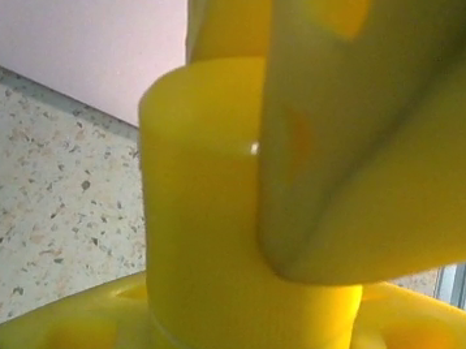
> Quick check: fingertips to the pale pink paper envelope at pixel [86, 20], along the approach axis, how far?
About 147 mm
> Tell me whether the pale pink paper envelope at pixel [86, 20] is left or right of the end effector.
Left
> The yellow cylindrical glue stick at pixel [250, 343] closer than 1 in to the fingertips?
No
